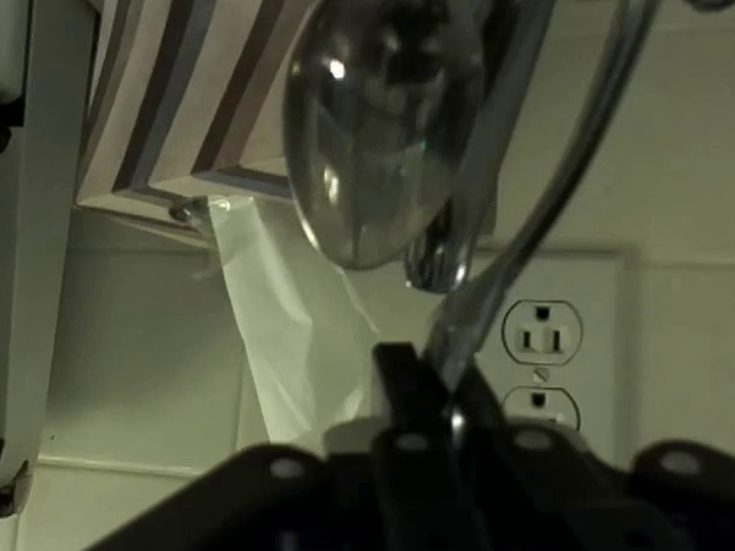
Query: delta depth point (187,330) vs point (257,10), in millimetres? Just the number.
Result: 166
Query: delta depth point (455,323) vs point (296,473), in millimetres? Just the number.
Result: 50
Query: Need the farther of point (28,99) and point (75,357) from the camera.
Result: point (75,357)
